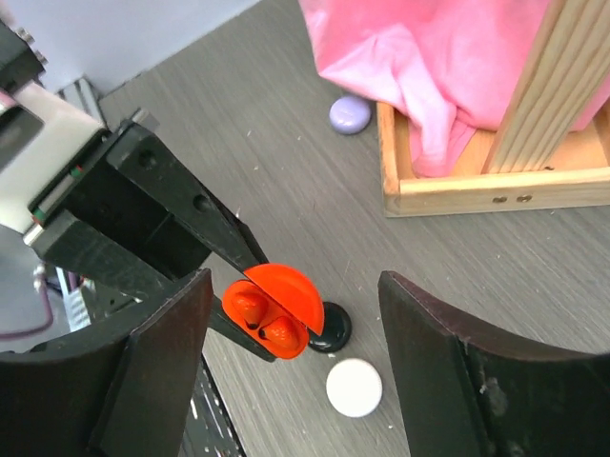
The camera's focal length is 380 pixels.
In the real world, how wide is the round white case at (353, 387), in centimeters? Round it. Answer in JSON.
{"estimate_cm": 5}
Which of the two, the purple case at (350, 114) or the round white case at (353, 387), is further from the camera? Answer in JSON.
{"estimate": "purple case"}
